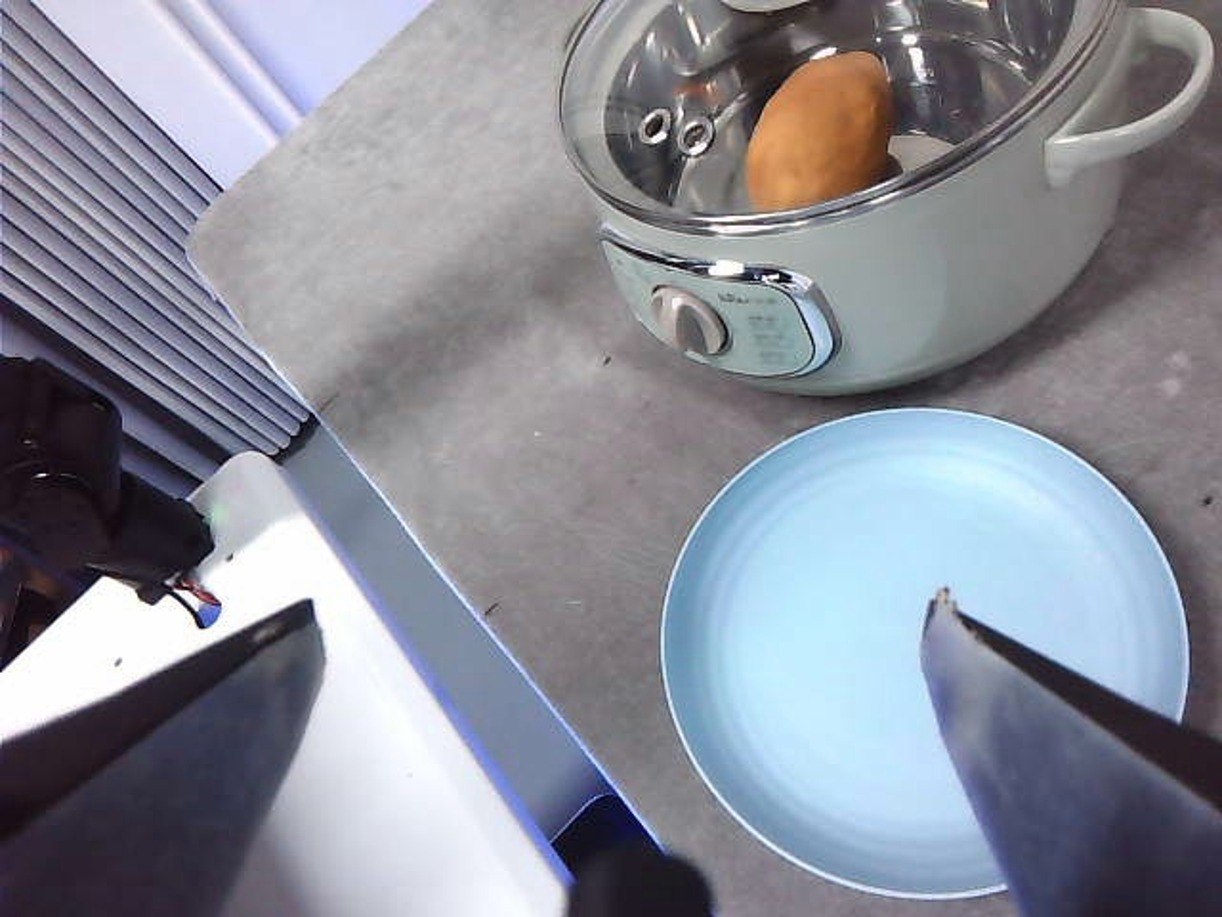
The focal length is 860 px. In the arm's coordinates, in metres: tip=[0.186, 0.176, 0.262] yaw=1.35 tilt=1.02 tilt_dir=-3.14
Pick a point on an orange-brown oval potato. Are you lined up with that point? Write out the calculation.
Orange-brown oval potato: pixel (816, 148)
Going straight down, the gripper lands at: (833, 877)
Offset right in the image ≈ 0.041 m
Offset up in the image ≈ 0.277 m
Image right, in the arm's axes = (cos(yaw), sin(yaw)) = (cos(1.35), sin(1.35)) = (0.219, 0.976)
Image up, in the arm's axes = (-sin(yaw), cos(yaw)) = (-0.976, 0.219)
Move = offset right × image right + offset up × image up = 0.041 × (0.219, 0.976) + 0.277 × (-0.976, 0.219) = (-0.261, 0.101) m
New position = tip + move = (0.186, 0.176) + (-0.261, 0.101) = (-0.075, 0.277) m
Distance to move = √((-0.261)² + 0.101²) = 0.280 m
Lined up (within 0.02 m)? 0.280 ≥ 0.02, so no
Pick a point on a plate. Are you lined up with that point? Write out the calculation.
Plate: pixel (812, 564)
Going straight down, the gripper lands at: (833, 877)
Offset right in the image ≈ 0.007 m (as if seen from straight overhead; perspective puts the point's pixel left of the landing spot)
Offset up in the image ≈ 0.129 m
Image right, in the arm's axes = (cos(yaw), sin(yaw)) = (cos(1.35), sin(1.35)) = (0.219, 0.976)
Image up, in the arm's axes = (-sin(yaw), cos(yaw)) = (-0.976, 0.219)
Move = offset right × image right + offset up × image up = 0.007 × (0.219, 0.976) + 0.129 × (-0.976, 0.219) = (-0.124, 0.035) m
New position = tip + move = (0.186, 0.176) + (-0.124, 0.035) = (0.062, 0.211) m
Distance to move = √((-0.124)² + 0.035²) = 0.129 m
Lined up (within 0.02 m)? 0.129 ≥ 0.02, so no
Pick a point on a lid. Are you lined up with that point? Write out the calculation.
Lid: pixel (669, 85)
Going straight down, the gripper lands at: (833, 877)
Offset right in the image ≈ -0.024 m
Offset up in the image ≈ 0.355 m
Image right, in the arm's axes = (cos(yaw), sin(yaw)) = (cos(1.35), sin(1.35)) = (0.219, 0.976)
Image up, in the arm's axes = (-sin(yaw), cos(yaw)) = (-0.976, 0.219)
Move = offset right × image right + offset up × image up = -0.024 × (0.219, 0.976) + 0.355 × (-0.976, 0.219) = (-0.352, 0.054) m
New position = tip + move = (0.186, 0.176) + (-0.352, 0.054) = (-0.166, 0.230) m
Distance to move = √((-0.352)² + 0.054²) = 0.356 m
Lined up (within 0.02 m)? 0.356 ≥ 0.02, so no
